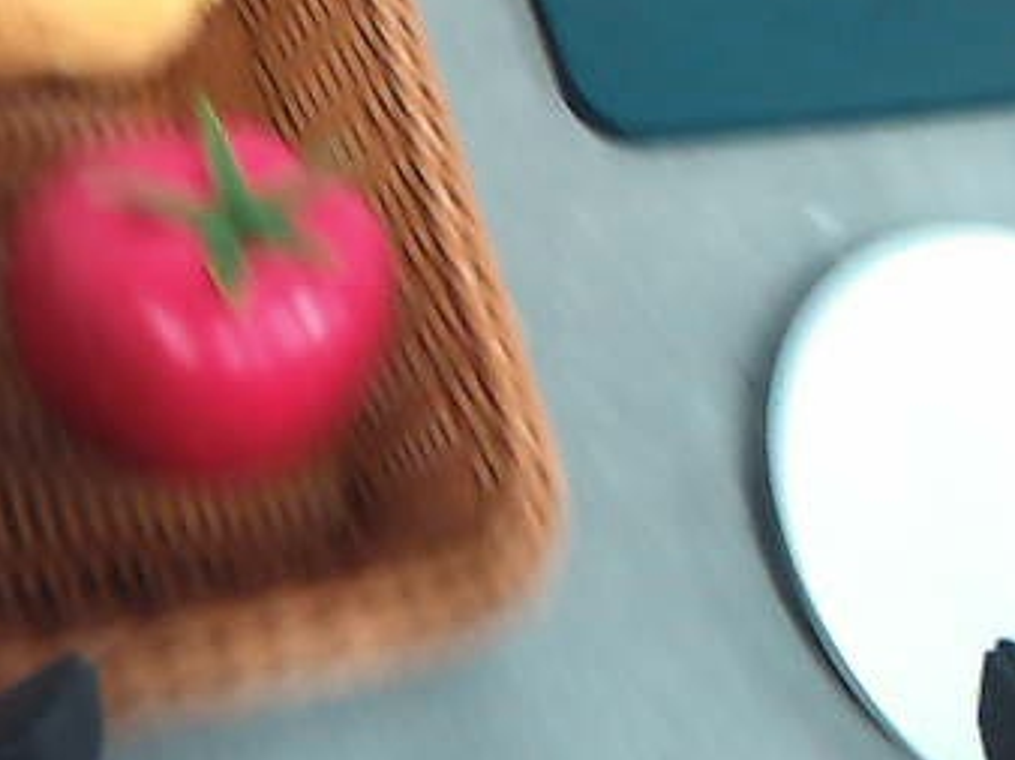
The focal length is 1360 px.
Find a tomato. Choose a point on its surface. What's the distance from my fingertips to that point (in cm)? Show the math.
Where the fingertips would meet: pixel (556, 686), depth ≈ 12.3 cm
Tomato: pixel (199, 283), depth ≈ 27.9 cm
Forward = object depth − fingertip depth = 27.9 − 12.3 = 15.6 cm
Right of the fingertips ≈ -7.2 cm
Down from the fingertips ≈ -4.5 cm
Total distance = √(forward² + right² + down²) = √(15.6² + (-7.2)² + (-4.5)²) = 17.8 cm
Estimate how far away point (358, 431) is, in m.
0.35
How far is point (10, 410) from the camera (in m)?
0.33
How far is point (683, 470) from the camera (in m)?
0.39
